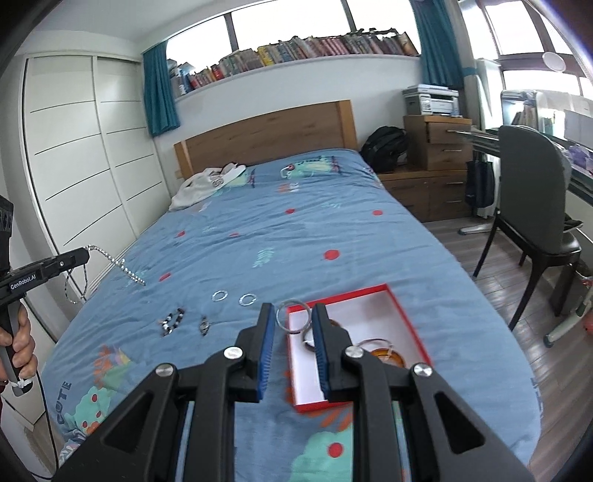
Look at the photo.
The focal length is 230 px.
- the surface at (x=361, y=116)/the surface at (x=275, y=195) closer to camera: surface at (x=275, y=195)
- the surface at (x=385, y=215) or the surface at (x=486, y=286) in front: surface at (x=385, y=215)
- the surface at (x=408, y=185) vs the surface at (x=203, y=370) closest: surface at (x=203, y=370)
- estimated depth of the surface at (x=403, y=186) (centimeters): 150
